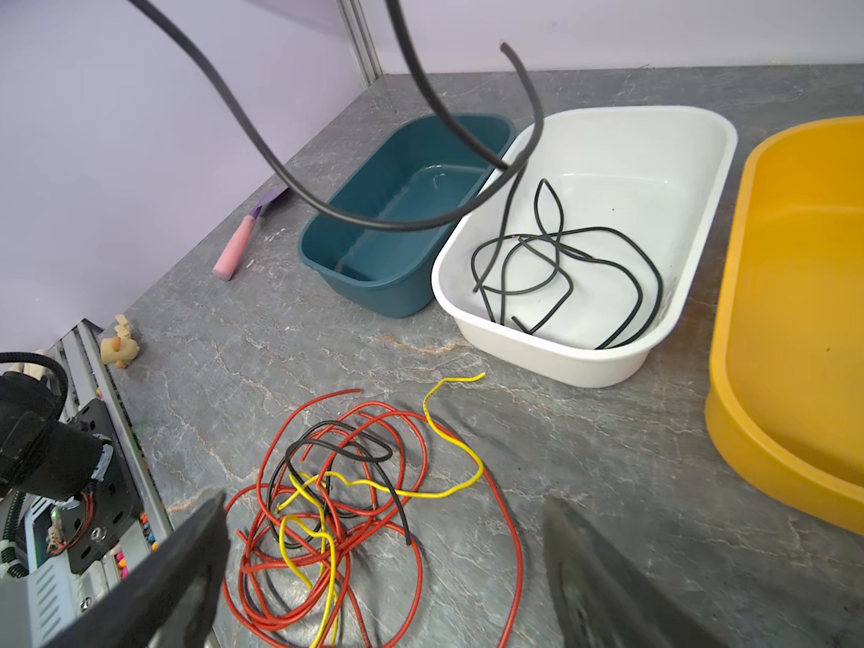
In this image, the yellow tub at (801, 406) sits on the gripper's right.
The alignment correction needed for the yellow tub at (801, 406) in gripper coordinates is 24.8 cm right and 5.5 cm down.
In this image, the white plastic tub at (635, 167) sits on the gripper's right.
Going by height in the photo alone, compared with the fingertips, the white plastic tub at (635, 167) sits higher.
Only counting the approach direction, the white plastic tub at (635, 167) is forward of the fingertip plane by 29.9 cm.
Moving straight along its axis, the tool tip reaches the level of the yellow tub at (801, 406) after 10.3 cm.
